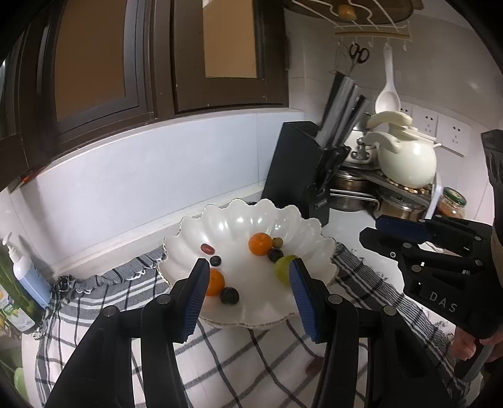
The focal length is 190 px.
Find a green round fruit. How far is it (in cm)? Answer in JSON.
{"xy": [282, 264], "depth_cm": 28.3}
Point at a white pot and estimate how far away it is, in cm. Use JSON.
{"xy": [407, 158], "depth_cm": 28.1}
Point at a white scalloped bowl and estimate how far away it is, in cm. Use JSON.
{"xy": [266, 302], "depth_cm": 27.0}
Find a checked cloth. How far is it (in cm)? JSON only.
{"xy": [231, 367], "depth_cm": 19.0}
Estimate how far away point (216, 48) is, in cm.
34.2
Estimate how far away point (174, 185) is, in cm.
37.7
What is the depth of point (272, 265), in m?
0.33
